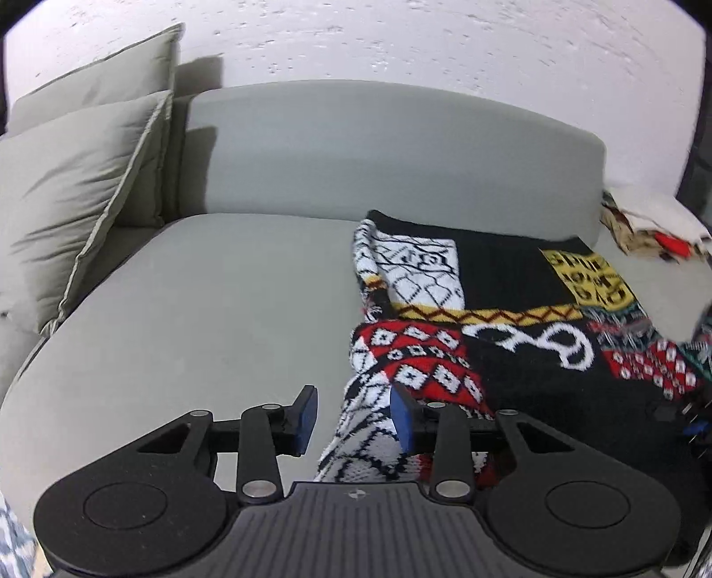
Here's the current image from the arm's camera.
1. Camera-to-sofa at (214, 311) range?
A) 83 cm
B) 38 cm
B
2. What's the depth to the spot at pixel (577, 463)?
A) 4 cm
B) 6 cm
B
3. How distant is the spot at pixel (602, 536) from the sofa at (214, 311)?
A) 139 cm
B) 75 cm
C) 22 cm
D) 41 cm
D
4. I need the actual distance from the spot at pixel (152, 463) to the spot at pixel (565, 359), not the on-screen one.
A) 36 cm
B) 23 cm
A
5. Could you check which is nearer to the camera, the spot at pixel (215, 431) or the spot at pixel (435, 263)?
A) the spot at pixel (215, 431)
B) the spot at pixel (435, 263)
A
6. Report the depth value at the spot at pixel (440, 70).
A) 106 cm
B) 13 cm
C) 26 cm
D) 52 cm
D
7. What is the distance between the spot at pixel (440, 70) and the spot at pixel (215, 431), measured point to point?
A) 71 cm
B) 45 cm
A
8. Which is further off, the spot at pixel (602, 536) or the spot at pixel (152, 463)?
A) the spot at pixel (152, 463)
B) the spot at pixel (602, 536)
A
